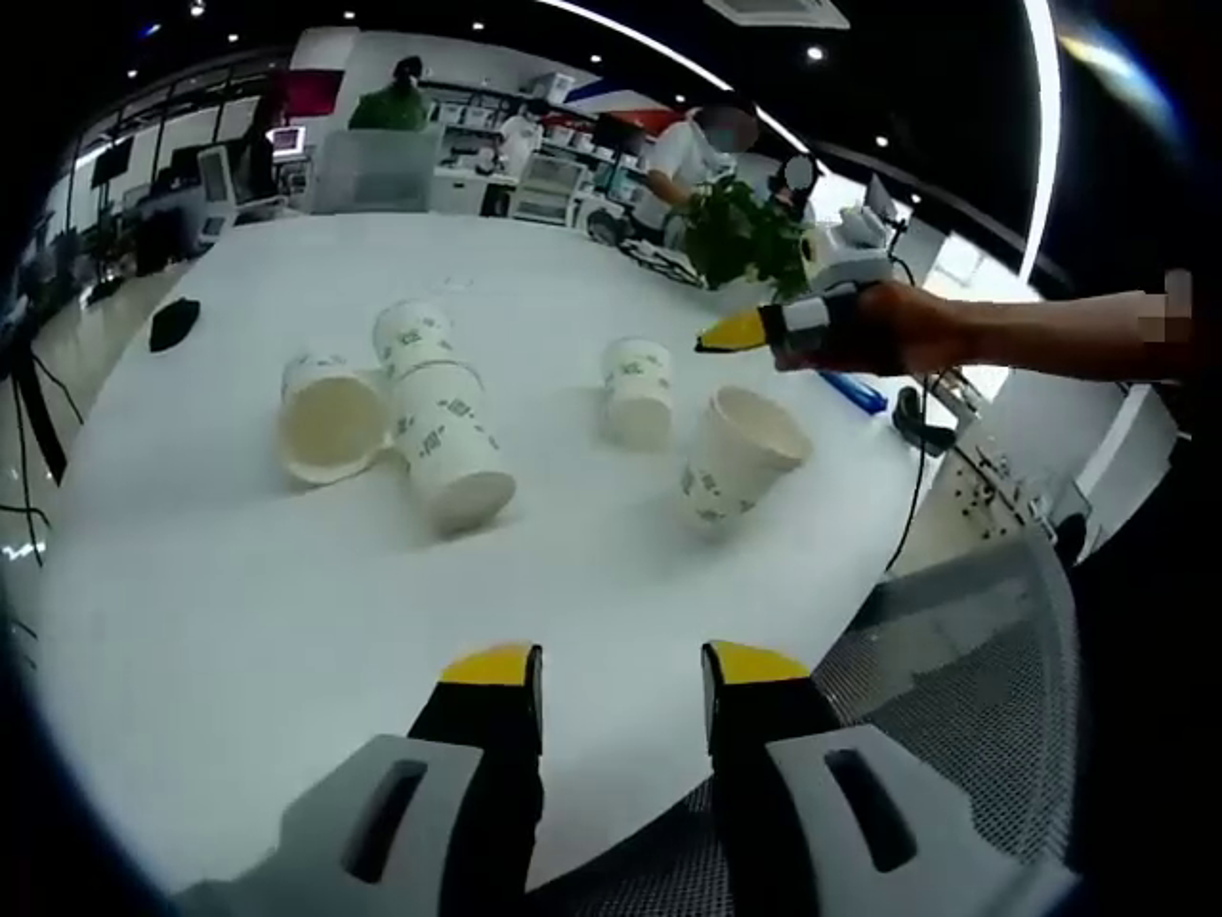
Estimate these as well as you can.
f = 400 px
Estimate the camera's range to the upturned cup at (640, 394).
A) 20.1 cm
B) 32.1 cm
B)

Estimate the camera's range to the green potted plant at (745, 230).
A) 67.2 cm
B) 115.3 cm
A)

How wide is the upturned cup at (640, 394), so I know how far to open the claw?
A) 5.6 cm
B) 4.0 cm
A)

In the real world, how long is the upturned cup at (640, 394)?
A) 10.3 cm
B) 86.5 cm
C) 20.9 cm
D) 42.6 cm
A)

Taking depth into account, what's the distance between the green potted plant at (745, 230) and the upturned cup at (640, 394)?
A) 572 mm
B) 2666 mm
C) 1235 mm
A)

